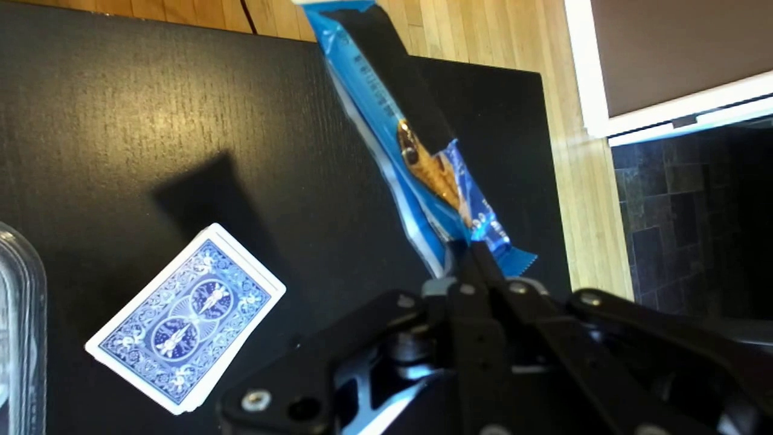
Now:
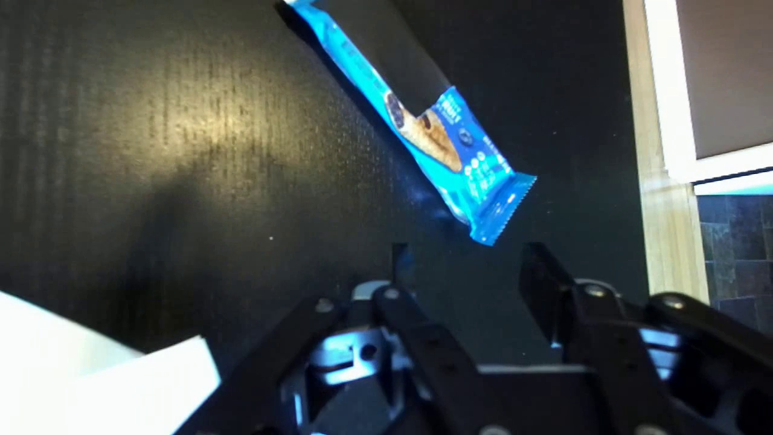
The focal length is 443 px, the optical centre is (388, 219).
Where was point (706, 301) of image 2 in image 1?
[622, 235]
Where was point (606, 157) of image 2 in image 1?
[541, 206]
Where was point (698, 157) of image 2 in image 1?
[610, 115]
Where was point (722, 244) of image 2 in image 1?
[633, 186]
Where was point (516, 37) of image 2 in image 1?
[488, 149]
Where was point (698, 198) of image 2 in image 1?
[612, 149]
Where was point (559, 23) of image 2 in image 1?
[510, 130]
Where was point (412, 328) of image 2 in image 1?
on the gripper
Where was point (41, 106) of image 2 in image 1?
[299, 260]
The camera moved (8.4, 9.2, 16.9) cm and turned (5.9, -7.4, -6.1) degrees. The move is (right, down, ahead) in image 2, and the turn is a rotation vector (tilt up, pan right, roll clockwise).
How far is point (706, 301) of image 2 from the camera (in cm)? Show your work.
Same point in image 1: (622, 235)
Lens distortion: small
Corrected for the turn = (622, 235) rotated by (-5.9, 7.4, 6.1) degrees = (699, 315)
Parallax in y = 315 - 301 = 14 px
Pixels from centre = 315 - 219 = 96 px
Depth = (focal length * move down - pixels from centre * move ahead) / parallax = (443 * 9.2 - 96 * 16.9) / 14 = (4075.6 - 1622.4) / 14 = 2453.2 / 14 = 175.2 cm
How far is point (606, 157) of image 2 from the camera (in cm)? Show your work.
Same point in image 1: (541, 206)
Lens distortion: small
Corrected for the turn = (541, 206) rotated by (-5.9, 7.4, 6.1) degrees = (607, 273)
Parallax in y = 273 - 157 = 116 px
Pixels from centre = 273 - 219 = 54 px
Depth = (focal length * move down - pixels from centre * move ahead) / parallax = (443 * 9.2 - 54 * 16.9) / 116 = (4075.6 - 912.6) / 116 = 3163 / 116 = 27.3 cm
